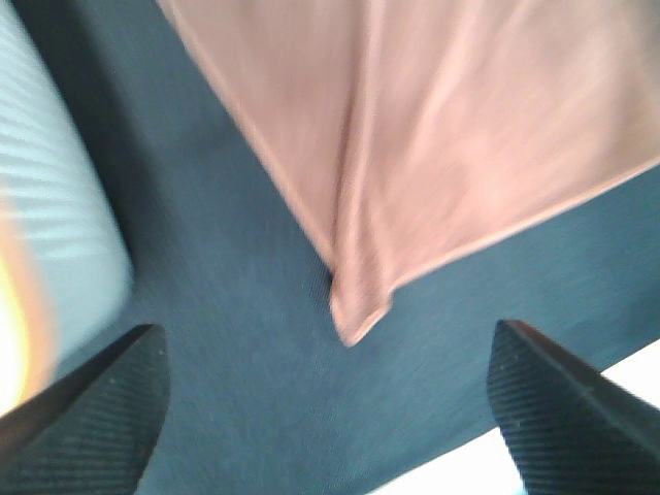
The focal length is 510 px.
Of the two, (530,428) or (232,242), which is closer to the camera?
(530,428)

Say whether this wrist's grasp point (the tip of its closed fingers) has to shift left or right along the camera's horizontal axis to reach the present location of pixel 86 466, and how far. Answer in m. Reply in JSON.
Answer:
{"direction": "left", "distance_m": 0.039}

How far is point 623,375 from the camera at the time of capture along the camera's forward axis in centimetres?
41.7

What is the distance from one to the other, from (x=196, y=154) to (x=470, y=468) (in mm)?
328

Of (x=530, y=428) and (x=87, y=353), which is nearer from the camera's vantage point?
(x=530, y=428)

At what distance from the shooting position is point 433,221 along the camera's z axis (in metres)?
0.399

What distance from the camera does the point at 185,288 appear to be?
0.386 m

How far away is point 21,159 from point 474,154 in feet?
1.000

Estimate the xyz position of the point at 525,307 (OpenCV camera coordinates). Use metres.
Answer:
(0.158, 0.066, 0.410)

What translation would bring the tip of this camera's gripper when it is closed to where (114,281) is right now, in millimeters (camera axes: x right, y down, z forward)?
(-132, 3, 198)

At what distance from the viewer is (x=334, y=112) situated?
390mm

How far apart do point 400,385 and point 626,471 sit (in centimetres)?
34.4

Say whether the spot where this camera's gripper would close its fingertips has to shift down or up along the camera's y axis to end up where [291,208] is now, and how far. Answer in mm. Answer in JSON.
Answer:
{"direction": "up", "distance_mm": 44}

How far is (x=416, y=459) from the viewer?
0.405 meters

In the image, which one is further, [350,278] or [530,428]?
[350,278]

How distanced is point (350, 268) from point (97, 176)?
19.9 centimetres

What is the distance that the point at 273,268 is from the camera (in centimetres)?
39.1

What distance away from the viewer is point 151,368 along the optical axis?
4.26 inches

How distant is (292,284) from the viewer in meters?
0.393

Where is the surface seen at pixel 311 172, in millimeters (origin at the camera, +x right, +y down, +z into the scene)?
(-12, -40, 391)

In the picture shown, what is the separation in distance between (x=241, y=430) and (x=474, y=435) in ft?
0.605

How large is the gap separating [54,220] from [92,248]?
0.040 m

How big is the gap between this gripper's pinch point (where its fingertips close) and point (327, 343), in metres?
0.282

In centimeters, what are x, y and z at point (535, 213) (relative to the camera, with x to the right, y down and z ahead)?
(16.5, -0.9, 40.7)

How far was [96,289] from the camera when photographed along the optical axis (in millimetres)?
283
